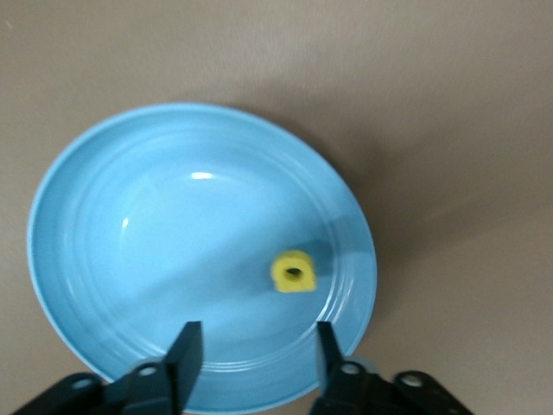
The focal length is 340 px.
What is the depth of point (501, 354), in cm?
22.1
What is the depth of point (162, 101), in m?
0.182
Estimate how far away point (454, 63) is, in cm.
16.7
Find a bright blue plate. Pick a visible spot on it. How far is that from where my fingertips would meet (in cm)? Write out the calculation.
Where the fingertips would meet: pixel (258, 337), depth ≈ 16.4 cm
Bright blue plate: pixel (130, 225), depth ≈ 20.1 cm
Forward = object depth - fingertip depth = 20.1 - 16.4 = 3.7 cm
Right of the fingertips ≈ -7.9 cm
Down from the fingertips ≈ -5.4 cm
Total distance = √(forward² + right² + down²) = √(3.7² + (-7.9)² + (-5.4)²) = 10.3 cm
